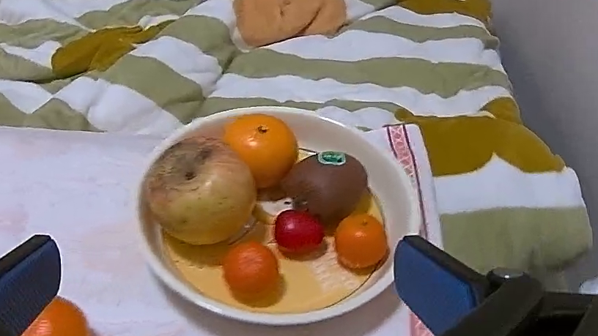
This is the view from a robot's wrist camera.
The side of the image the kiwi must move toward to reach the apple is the left.
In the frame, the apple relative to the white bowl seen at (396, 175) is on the left.
